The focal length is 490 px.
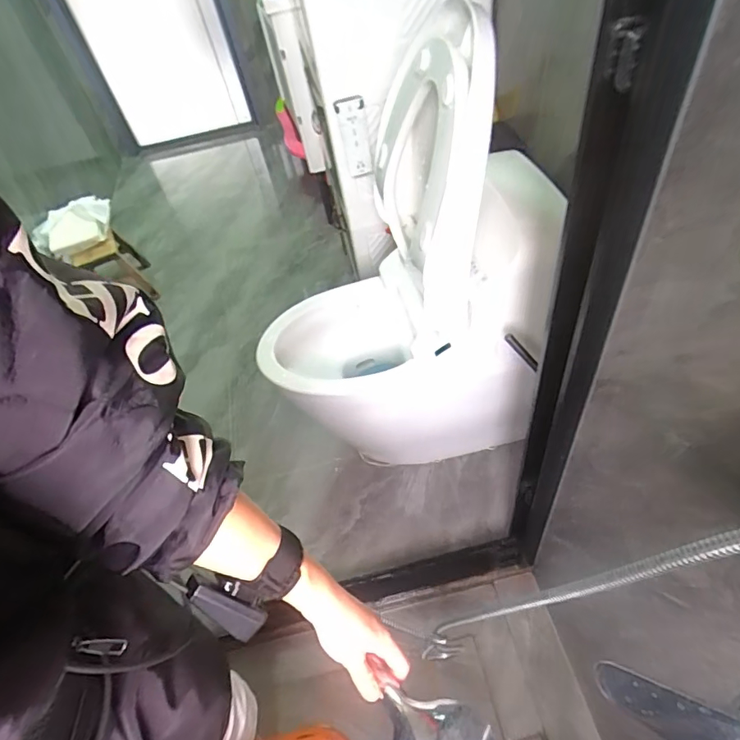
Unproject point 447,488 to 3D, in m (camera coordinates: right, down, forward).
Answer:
(0.206, 0.317, 1.272)

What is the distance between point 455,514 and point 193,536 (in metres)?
1.003

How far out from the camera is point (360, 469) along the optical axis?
1.325 m

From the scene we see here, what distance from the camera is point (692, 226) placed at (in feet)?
1.221

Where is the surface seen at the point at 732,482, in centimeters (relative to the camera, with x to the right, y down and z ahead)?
(29.5, 9.2, 38.3)

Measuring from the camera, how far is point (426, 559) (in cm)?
109.2

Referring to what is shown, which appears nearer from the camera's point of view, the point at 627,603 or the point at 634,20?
the point at 634,20

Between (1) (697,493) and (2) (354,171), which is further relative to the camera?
(2) (354,171)

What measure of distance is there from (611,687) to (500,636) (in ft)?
2.762

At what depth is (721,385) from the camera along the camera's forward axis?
385mm

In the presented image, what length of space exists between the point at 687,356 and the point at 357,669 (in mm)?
409

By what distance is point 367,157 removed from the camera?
4.231 feet

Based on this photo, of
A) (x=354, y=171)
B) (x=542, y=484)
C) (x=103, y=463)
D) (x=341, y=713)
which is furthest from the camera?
(x=354, y=171)

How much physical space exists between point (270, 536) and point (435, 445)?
34.42 inches

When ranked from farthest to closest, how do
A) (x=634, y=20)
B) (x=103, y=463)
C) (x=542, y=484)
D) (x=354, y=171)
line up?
1. (x=354, y=171)
2. (x=542, y=484)
3. (x=634, y=20)
4. (x=103, y=463)

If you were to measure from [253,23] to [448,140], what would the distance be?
1890mm

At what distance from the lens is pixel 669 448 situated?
458 millimetres

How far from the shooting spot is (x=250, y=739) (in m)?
0.644

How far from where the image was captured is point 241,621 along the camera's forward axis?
40.2cm

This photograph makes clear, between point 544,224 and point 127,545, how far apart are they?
756mm

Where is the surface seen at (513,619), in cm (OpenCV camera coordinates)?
(31.0, 54.3, 101.9)

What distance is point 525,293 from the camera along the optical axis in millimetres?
869

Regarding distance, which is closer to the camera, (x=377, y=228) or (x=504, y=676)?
(x=504, y=676)
